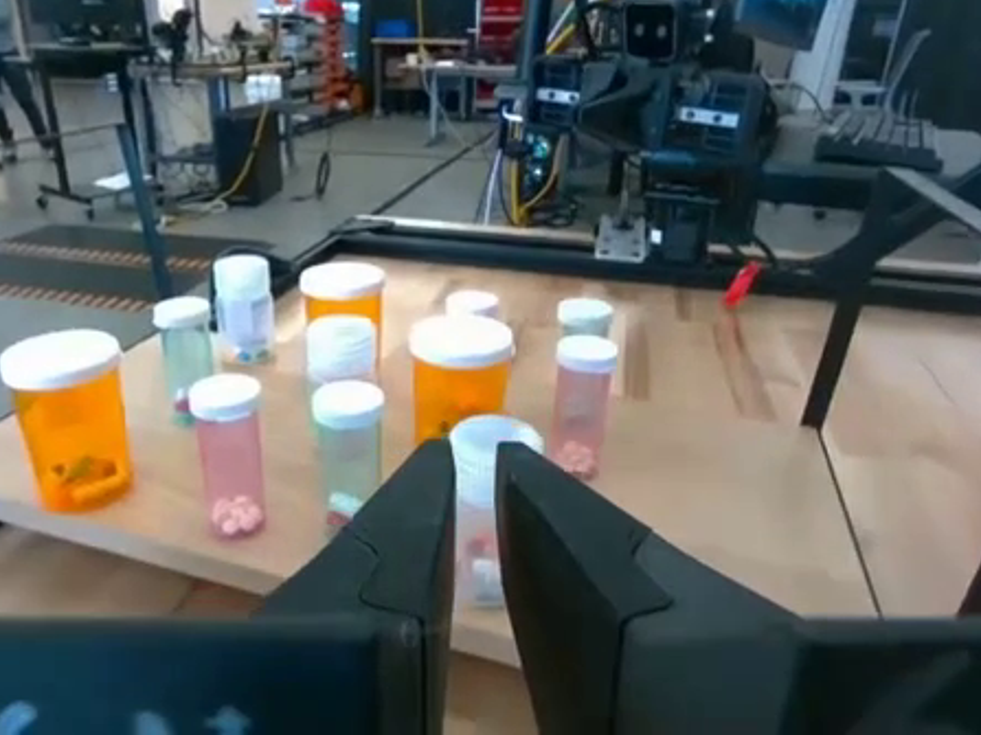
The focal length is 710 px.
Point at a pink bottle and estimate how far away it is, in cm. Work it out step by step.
Position in the image: (222, 396)
Endpoints: (224, 376), (230, 538)
Size in pixels = √((230 - 224)² + (538 - 376)²) = 162 px
Physical size ≈ 7.1 cm
Distance = focal length × physical size / size in pixels = 710 × 7.1 / 162 = 31.1 cm
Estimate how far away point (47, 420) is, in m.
0.31
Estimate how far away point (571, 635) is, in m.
0.07
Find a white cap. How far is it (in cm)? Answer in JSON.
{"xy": [58, 360], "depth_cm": 31.0}
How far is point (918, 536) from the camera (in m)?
0.32
